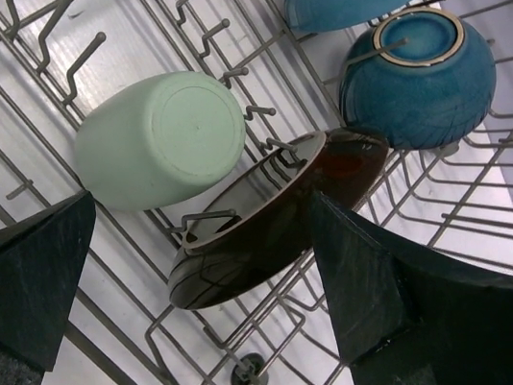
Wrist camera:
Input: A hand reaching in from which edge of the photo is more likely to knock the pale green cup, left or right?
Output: left
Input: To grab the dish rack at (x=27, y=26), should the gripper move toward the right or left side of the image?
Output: left
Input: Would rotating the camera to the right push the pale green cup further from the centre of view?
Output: yes
